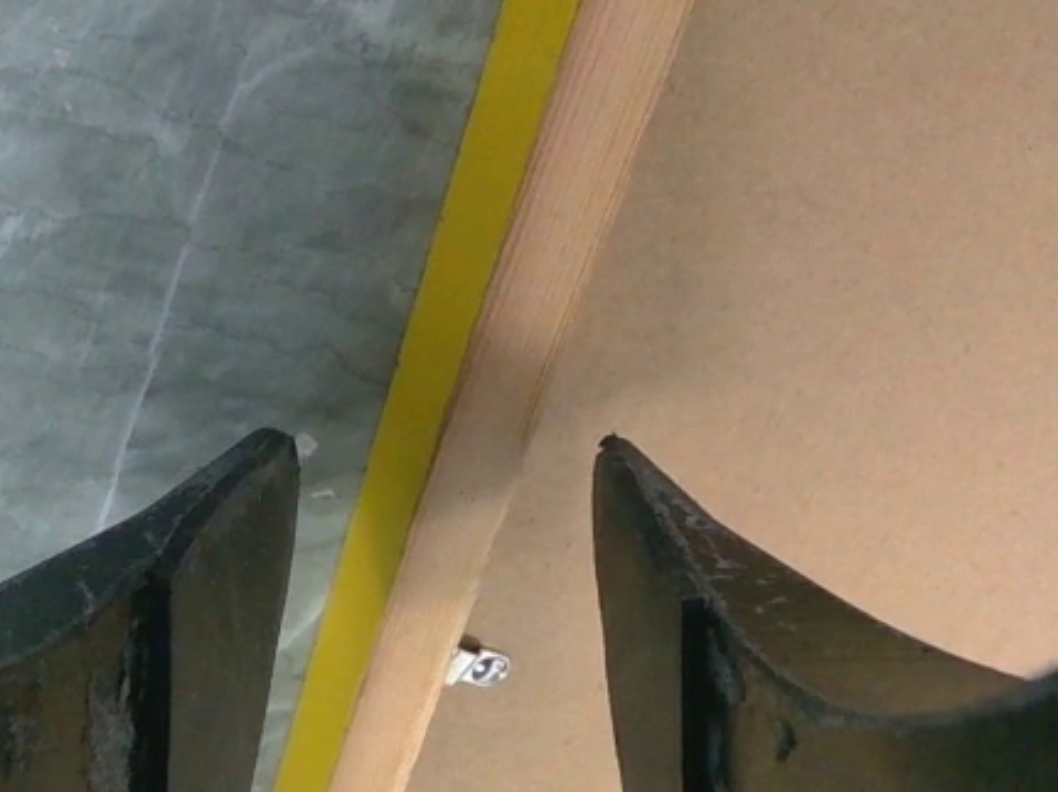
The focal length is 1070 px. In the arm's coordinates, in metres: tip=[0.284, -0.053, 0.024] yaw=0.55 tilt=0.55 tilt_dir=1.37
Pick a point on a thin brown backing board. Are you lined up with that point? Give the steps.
Thin brown backing board: pixel (1056, 313)
Spot straight below the gripper: (417, 419)
Gap right in the picture: about 0.126 m
Gap up in the picture: about -0.005 m (measured parallel to the ground, though from here the point appears above the landing spot)
Picture right, in the arm's axes = (cos(yaw), sin(yaw)) = (cos(0.55), sin(0.55)) = (0.853, 0.523)
Picture up, in the arm's axes = (-sin(yaw), cos(yaw)) = (-0.523, 0.853)
Move = gap right * picture right + gap up * picture up = 0.126 * (0.853, 0.523) + (-0.005) * (-0.523, 0.853) = (0.110, 0.062) m
Target = tip + move = (0.284, -0.053) + (0.110, 0.062) = (0.394, 0.009) m
Length of the move = sqrt(0.110^2 + 0.062^2) = 0.126 m
Lined up (within 0.02 m)? 0.126 >= 0.02, so no
